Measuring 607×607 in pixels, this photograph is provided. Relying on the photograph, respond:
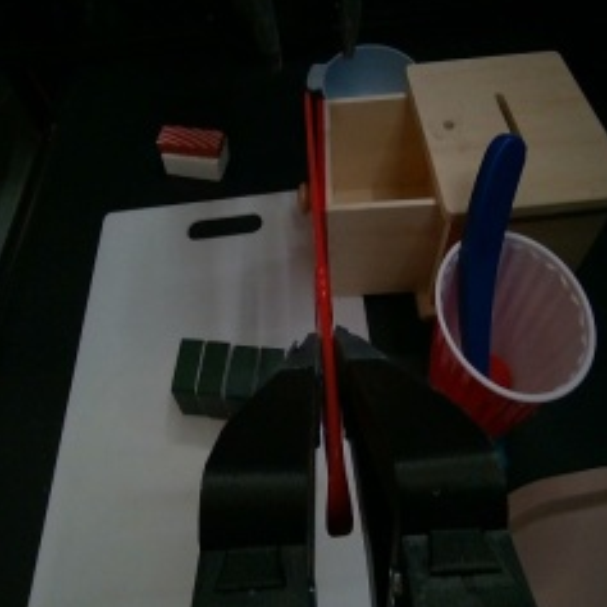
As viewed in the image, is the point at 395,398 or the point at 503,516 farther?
the point at 395,398

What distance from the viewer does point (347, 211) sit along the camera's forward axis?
31.4cm

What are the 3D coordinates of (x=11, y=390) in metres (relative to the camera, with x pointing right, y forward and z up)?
(-0.264, 0.362, -0.059)

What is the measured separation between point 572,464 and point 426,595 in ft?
1.060

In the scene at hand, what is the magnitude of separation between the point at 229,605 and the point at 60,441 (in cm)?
34.1

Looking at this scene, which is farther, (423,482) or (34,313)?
(34,313)

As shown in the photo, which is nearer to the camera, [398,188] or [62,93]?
[398,188]

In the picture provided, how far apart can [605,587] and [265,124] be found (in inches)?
19.03

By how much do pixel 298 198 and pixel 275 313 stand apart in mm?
112

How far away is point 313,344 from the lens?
0.125 m

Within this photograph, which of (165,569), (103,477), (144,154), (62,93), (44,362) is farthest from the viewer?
(62,93)

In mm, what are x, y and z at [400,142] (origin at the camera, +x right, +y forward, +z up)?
(99, 406, 123)

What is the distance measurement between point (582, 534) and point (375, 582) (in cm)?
27.2

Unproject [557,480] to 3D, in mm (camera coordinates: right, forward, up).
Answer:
(185, 286, -97)

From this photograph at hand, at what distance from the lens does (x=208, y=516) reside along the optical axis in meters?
0.069

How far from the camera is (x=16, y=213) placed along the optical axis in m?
0.459

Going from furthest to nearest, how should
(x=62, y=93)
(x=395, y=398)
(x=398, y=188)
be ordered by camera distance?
(x=62, y=93) > (x=398, y=188) > (x=395, y=398)

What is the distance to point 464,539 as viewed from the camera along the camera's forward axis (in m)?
0.070

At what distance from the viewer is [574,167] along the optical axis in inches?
11.69

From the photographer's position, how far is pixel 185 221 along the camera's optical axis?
44.9 cm

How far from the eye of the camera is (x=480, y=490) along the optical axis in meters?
0.070

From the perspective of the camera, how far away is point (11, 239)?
44.3cm

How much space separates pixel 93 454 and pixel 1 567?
3.15 inches
